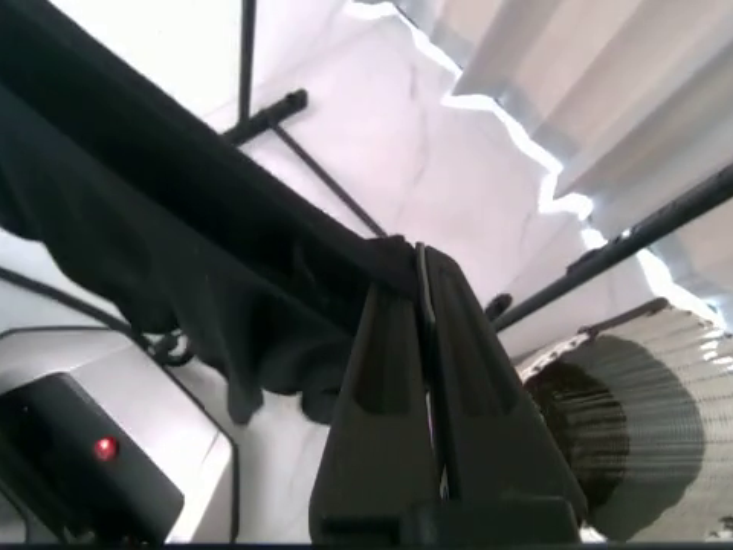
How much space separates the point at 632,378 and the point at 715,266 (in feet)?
1.646

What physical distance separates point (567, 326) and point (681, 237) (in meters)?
0.376

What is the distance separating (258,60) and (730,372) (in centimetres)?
124.0

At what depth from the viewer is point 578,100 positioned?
1231mm

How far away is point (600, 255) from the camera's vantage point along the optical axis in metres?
0.657

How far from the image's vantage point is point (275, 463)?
3.096 feet

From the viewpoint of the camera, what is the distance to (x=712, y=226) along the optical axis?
1170 millimetres

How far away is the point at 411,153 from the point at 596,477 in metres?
0.867

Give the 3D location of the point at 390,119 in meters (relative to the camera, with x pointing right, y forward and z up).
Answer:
(0.063, 1.327, 0.416)

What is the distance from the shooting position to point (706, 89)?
0.988 metres

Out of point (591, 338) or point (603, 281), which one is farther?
point (603, 281)

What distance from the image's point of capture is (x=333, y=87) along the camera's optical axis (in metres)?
1.321

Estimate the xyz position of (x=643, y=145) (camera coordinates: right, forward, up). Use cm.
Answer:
(65.4, 115.1, 30.5)

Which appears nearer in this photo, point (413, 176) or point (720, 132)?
point (720, 132)

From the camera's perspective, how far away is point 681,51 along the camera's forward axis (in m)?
0.997

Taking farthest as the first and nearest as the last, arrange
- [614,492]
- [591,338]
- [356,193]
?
[356,193] > [614,492] > [591,338]

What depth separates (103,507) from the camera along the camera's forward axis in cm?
63.9

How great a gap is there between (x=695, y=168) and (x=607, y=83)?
0.281m

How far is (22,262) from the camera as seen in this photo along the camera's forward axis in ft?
3.113

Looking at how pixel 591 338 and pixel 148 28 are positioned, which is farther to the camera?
pixel 148 28

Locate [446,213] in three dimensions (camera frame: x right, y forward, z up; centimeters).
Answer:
(20.4, 126.2, 15.8)

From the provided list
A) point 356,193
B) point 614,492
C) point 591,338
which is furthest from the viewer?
point 356,193

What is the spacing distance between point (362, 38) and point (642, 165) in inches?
32.48
